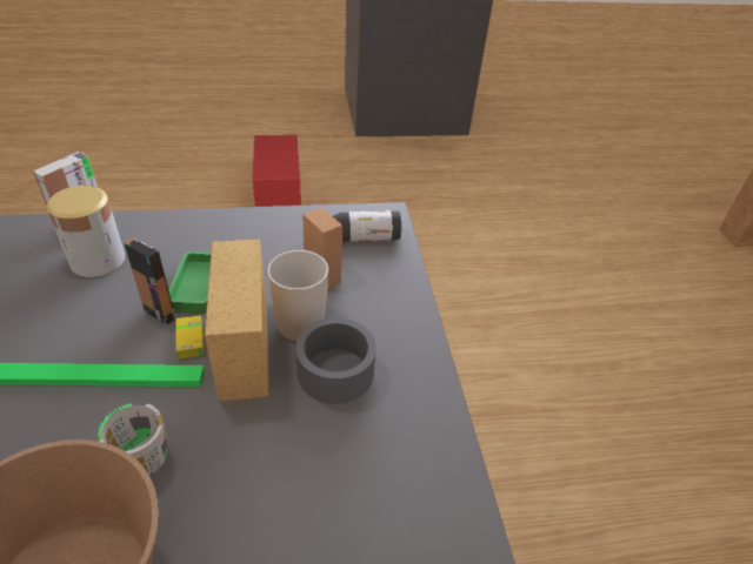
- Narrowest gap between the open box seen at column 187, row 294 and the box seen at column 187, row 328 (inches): 0.7
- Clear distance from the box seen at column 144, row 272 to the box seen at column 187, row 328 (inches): 0.5
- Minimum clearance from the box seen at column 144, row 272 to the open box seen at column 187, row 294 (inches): 0.2
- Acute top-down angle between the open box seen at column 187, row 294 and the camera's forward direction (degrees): 1
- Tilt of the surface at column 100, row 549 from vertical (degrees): 90
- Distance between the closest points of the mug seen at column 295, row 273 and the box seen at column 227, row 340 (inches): 0.3
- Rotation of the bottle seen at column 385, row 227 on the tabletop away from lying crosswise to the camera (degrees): 7
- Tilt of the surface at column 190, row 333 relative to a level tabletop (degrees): 0
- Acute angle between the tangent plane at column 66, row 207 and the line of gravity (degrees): 89
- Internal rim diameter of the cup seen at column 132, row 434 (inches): 2.1
